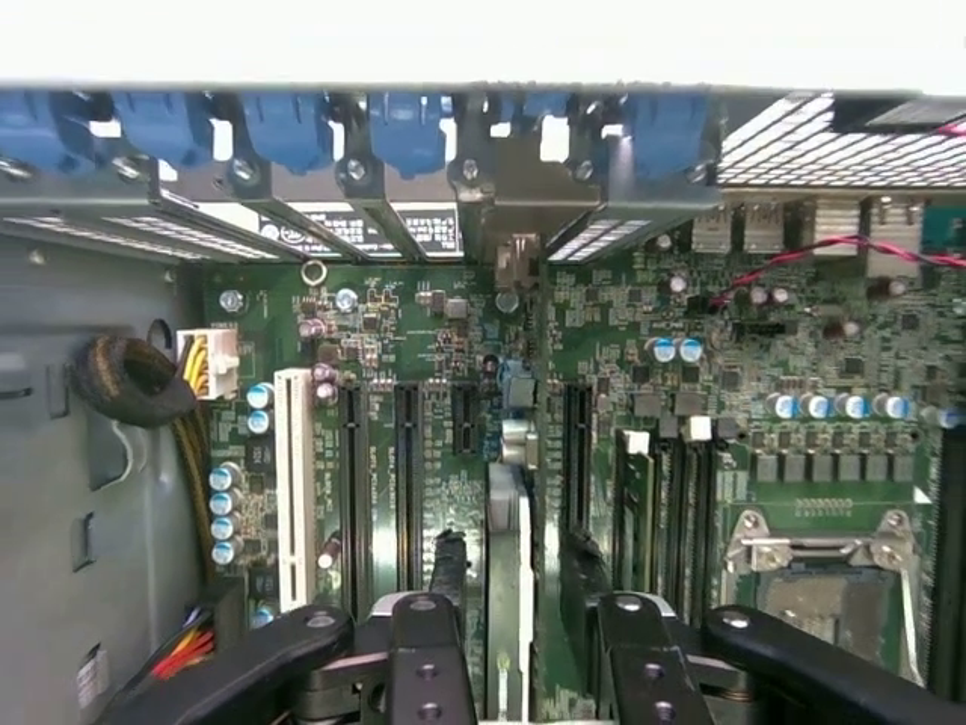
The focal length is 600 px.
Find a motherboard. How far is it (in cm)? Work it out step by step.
Location: (661, 423)
Opposite edges: (212, 509), (941, 442)
Span in pixels = √((941 − 212)² + (509 − 442)²) = 732 px
Real span ≈ 27.1 cm
Distance = focal length × real span / span in pixels = 600 × 27.1 / 732 = 22.2 cm
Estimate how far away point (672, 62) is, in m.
0.066
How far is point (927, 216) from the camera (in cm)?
20.6
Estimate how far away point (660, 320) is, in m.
0.217
